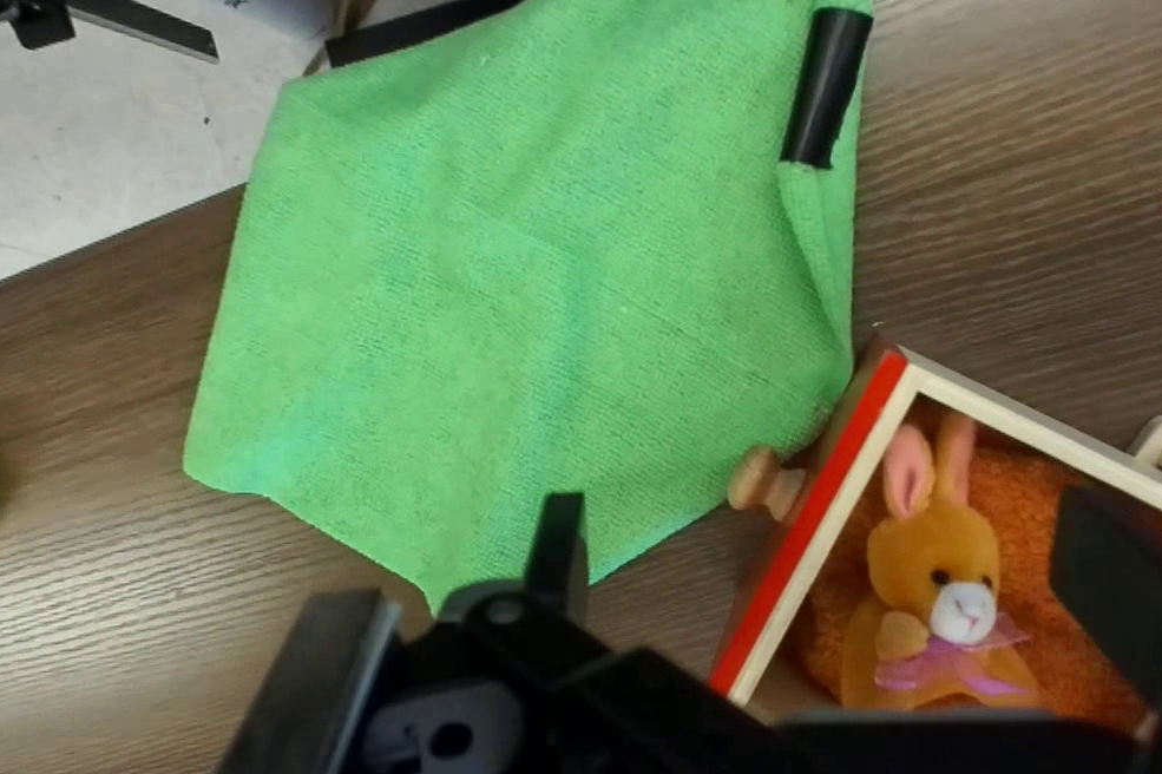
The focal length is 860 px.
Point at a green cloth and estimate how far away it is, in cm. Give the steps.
Position in the image: (533, 314)
Endpoints: (221, 303), (849, 303)
Span in the image = 849 - 221 = 628 px
Physical span ≈ 23.5 cm
Distance = focal length * physical span / span in the image = 860 * 23.5 / 628 = 32.2 cm
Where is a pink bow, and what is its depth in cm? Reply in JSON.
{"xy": [906, 674], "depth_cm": 24.3}
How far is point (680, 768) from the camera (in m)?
0.080
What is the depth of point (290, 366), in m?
0.331
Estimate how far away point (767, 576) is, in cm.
26.2
